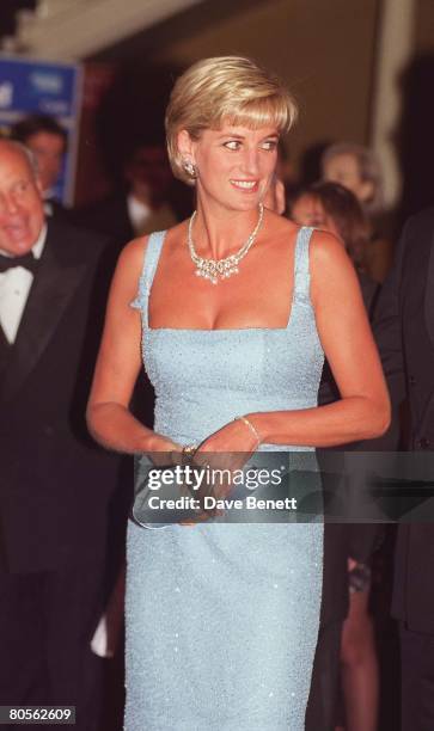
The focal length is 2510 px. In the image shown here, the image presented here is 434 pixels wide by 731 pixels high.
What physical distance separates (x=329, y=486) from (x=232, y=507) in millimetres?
904

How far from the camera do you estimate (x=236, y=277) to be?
5241 millimetres

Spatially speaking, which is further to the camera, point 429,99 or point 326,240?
point 429,99

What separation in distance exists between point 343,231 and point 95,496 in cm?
117

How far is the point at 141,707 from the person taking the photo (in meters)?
5.27

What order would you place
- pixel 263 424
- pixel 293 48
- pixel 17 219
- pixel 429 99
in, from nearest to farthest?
pixel 263 424, pixel 17 219, pixel 429 99, pixel 293 48

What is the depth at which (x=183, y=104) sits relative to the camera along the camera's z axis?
16.7ft

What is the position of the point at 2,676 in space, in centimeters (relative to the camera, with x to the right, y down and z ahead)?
(-64, 93, 750)

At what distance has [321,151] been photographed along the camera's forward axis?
51.4 ft

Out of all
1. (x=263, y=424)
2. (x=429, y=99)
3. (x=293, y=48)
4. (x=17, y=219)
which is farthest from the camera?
(x=293, y=48)

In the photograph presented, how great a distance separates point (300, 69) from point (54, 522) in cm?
882

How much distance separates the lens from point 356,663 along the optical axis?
8108 mm

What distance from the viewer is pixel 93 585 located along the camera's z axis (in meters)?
7.77

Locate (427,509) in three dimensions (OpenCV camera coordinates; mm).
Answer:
(454, 311, 5426)

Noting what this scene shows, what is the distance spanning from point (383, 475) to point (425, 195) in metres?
7.90

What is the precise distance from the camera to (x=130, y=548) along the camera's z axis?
535 cm

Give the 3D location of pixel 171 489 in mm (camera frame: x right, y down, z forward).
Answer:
(-89, 243, 4943)

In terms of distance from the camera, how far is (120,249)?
7946mm

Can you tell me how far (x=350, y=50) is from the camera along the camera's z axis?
1517 centimetres

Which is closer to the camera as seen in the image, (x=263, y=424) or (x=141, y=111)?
(x=263, y=424)

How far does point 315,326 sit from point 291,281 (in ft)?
0.34

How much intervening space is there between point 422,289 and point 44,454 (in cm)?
242

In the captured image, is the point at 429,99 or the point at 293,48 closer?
the point at 429,99
